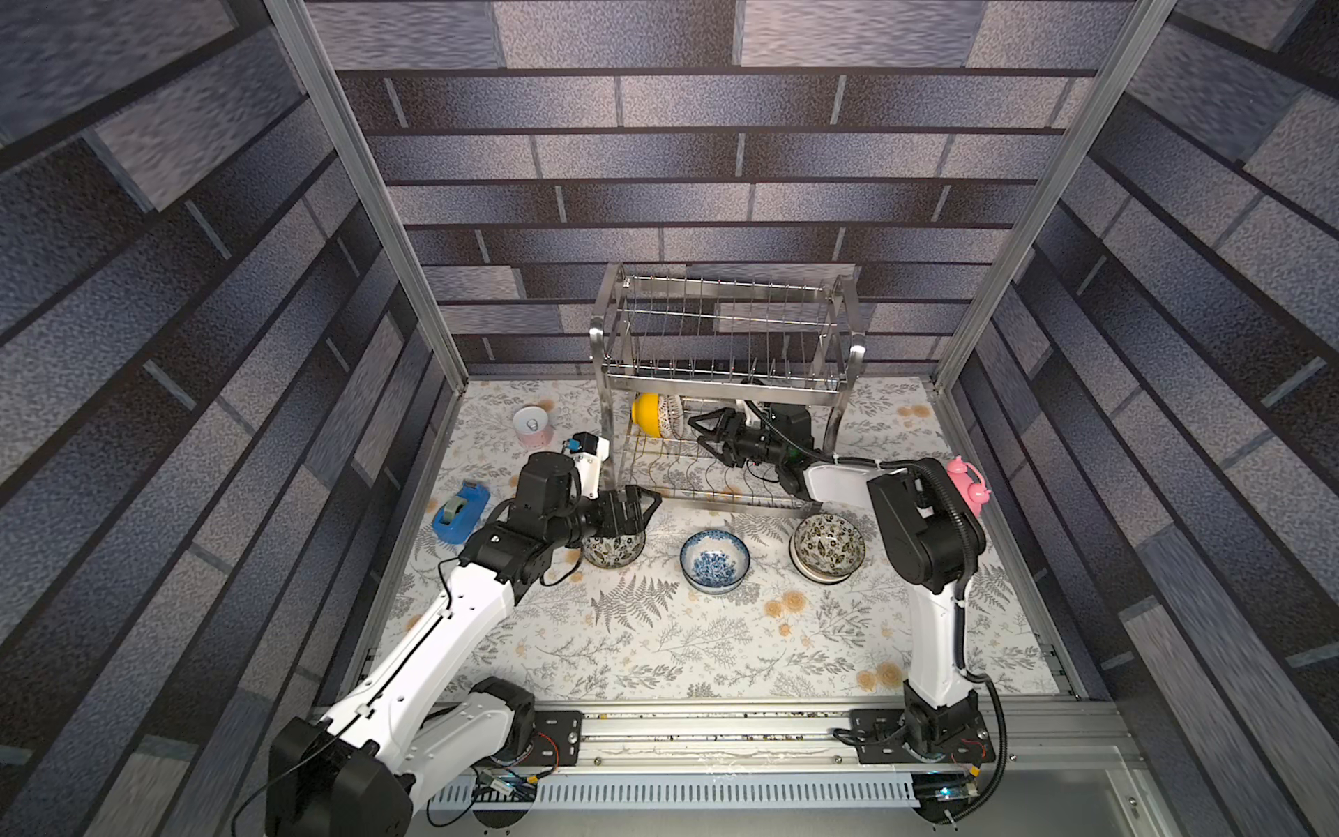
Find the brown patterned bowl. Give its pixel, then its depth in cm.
(673, 405), 111.1 cm
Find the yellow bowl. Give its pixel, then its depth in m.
(646, 409), 1.026 m
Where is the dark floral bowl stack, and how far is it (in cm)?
(824, 548), 90.4 cm
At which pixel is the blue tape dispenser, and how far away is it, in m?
(463, 512), 0.960 m
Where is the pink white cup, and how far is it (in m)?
(531, 423), 1.071 m
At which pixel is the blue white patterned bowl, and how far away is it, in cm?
(713, 562), 90.5 cm
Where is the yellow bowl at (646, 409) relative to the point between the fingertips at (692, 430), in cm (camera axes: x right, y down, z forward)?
-9.1, -4.2, 6.7
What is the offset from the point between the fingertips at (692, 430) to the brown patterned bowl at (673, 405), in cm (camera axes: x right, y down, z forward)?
-3.7, -5.3, 15.2
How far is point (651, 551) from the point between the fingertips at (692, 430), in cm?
24.0
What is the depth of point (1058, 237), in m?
0.902
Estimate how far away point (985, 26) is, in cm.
74.5
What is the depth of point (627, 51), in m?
0.769
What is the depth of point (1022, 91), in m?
0.807
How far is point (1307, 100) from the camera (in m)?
0.535
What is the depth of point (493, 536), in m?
0.569
